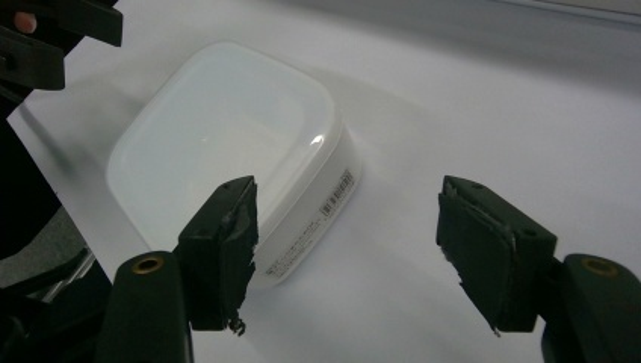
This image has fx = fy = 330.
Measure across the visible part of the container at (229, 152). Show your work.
Actual span ≈ 13.1 cm
Opposite edges: (154, 98), (321, 237)
Span in pixels = √((321 − 154)² + (237 − 98)²) = 217 px
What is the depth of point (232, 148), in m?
0.164
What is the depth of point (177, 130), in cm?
18.3
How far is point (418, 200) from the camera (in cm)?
18.2
